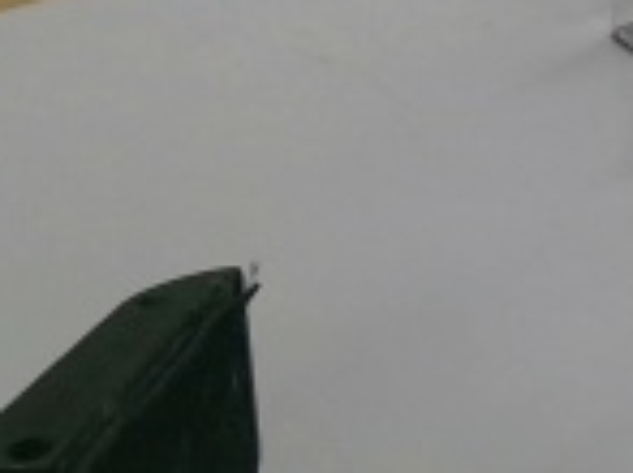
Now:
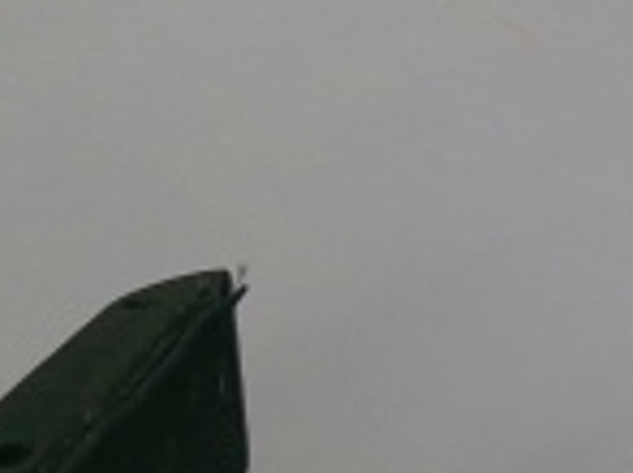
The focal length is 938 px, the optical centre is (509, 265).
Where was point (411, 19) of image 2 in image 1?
[292, 85]
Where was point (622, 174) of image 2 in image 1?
[493, 244]
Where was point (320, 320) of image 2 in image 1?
hidden
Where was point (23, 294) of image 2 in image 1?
out of view
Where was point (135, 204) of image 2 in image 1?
out of view
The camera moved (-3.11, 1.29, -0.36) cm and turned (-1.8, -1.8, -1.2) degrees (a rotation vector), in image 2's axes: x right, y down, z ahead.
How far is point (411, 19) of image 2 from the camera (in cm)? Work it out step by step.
In image 1: (292, 85)
Lens distortion: small
Corrected for the turn = (292, 85) rotated by (1.8, 1.8, 1.2) degrees = (326, 51)
Shift in x = 326 − 411 = -85 px
Pixels from centre = 326 − 509 = -183 px
Depth = (focal length × move right − pixels from centre × move ahead) / shift = (938 × (-3.11) − (-183) × (-0.36)) / (-85) = (-2917.18 − 65.88) / (-85) = -2983.06 / (-85) = 35.1 cm
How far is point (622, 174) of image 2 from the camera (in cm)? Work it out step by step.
In image 1: (493, 244)
Lens distortion: small
Corrected for the turn = (493, 244) rotated by (1.8, 1.8, 1.2) degrees = (523, 214)
Shift in x = 523 − 622 = -99 px
Pixels from centre = 523 − 509 = 14 px
Depth = (focal length × move right − pixels from centre × move ahead) / shift = (938 × (-3.11) − 14 × (-0.36)) / (-99) = (-2917.18 − (-5.04)) / (-99) = -2912.14 / (-99) = 29.4 cm
